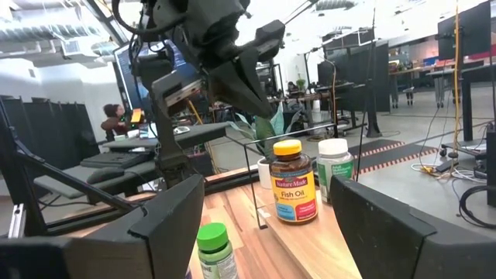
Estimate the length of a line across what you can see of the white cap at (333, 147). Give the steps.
Actual size ≈ 4.9 cm
Edges: (318, 147), (347, 147)
Size in pixels = 347 − 318 = 29 px
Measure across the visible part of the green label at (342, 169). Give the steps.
Actual size ≈ 3.8 cm
Edges: (332, 169), (353, 169)
Size in pixels = 353 − 332 = 21 px
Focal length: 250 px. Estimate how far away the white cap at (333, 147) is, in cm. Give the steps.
Depth = focal length × actual size ÷ size in pixels = 250 × 4.9 ÷ 29 = 42.2 cm
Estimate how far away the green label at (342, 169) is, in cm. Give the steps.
Depth = focal length × actual size ÷ size in pixels = 250 × 3.8 ÷ 21 = 45.2 cm
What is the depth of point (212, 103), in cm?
31.4
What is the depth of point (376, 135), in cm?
366.4
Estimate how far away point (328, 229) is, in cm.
39.0
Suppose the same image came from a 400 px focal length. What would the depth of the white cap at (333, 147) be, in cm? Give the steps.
Depth = focal length × actual size ÷ size in pixels = 400 × 4.9 ÷ 29 = 67.6 cm
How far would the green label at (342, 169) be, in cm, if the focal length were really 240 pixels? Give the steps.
Depth = focal length × actual size ÷ size in pixels = 240 × 3.8 ÷ 21 = 43.4 cm
